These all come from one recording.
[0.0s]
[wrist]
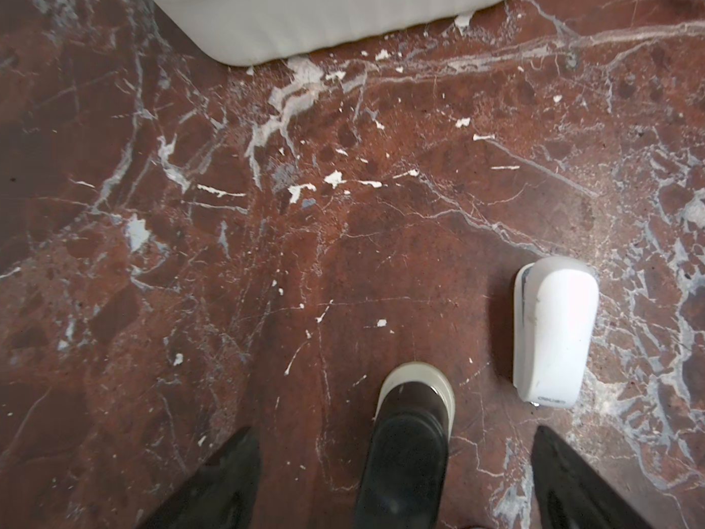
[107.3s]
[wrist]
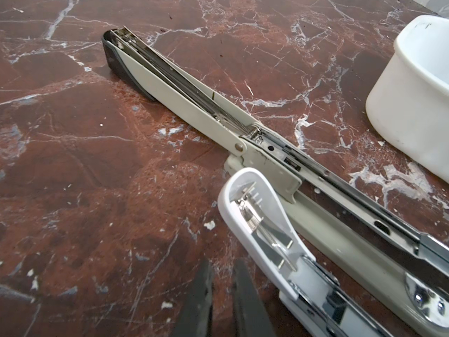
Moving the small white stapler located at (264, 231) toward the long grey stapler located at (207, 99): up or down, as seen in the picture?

Up

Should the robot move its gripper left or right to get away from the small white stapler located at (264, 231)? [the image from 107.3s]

Left

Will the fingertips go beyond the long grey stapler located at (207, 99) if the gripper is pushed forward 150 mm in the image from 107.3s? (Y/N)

Y

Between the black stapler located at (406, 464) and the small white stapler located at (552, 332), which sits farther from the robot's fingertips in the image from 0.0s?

The small white stapler

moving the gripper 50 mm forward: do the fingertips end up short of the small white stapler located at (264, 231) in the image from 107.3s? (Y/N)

N

